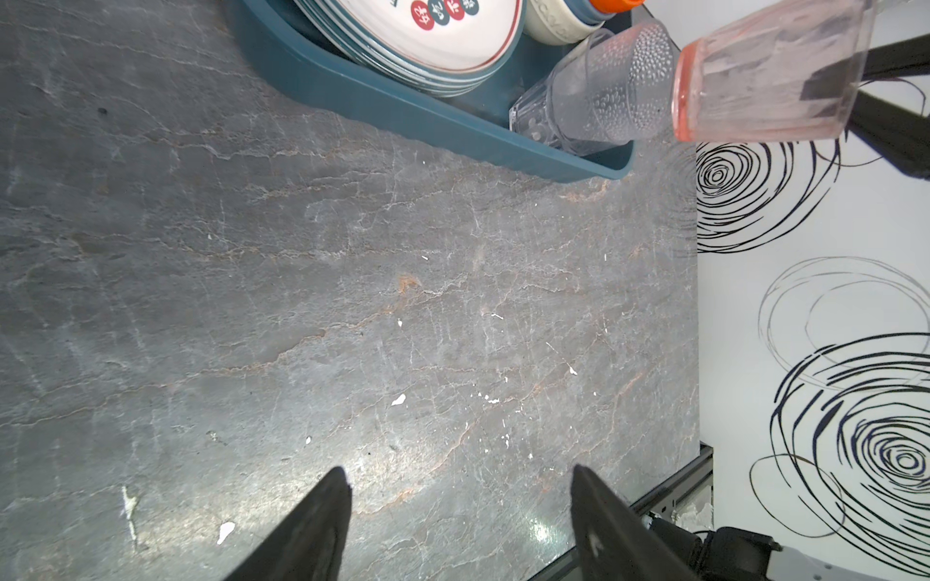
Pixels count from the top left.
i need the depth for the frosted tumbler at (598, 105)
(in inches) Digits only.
10

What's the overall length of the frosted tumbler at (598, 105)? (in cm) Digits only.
14

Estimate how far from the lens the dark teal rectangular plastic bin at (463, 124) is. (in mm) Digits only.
195

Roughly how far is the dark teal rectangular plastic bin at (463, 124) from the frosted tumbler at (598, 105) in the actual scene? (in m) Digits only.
0.12

